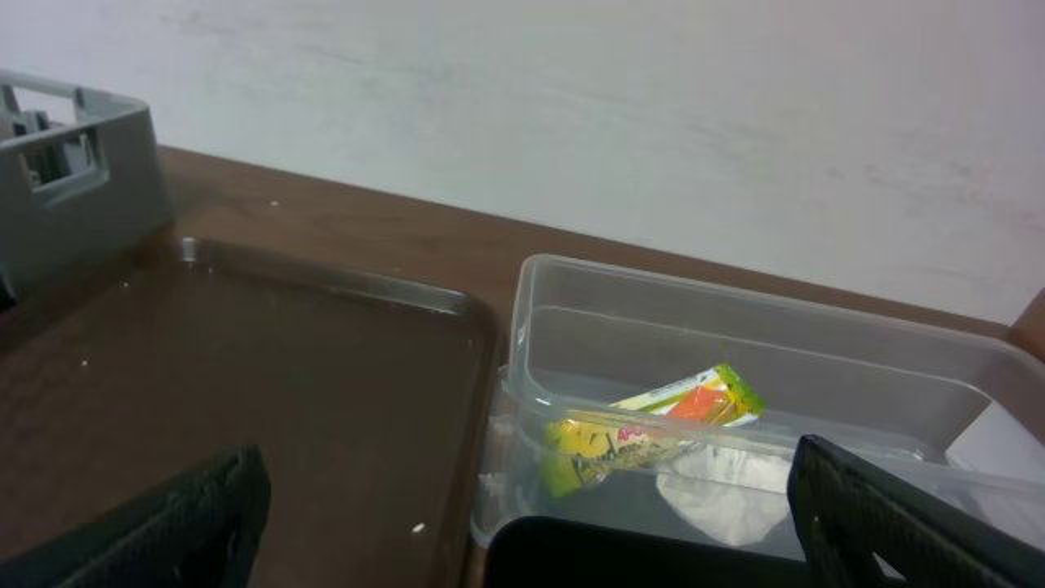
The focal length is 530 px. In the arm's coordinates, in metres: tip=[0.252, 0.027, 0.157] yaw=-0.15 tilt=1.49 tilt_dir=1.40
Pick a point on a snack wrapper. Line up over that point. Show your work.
Snack wrapper: pixel (712, 397)
Spot straight below the gripper: below the image
Gap right in the image ≈ 0.135 m
Gap up in the image ≈ 0.180 m
Image right, in the arm's axes = (cos(yaw), sin(yaw)) = (cos(-0.15), sin(-0.15)) = (0.989, -0.149)
Image up, in the arm's axes = (-sin(yaw), cos(yaw)) = (0.149, 0.989)
Move = gap right · image right + gap up · image up = 0.135 · (0.989, -0.149) + 0.180 · (0.149, 0.989) = (0.160, 0.158) m
New position = tip + move = (0.252, 0.027) + (0.160, 0.158) = (0.412, 0.185) m
Length of the move = √(0.160² + 0.158²) = 0.225 m
Already lined up (within 0.02 m)? 0.225 ≥ 0.02, so no
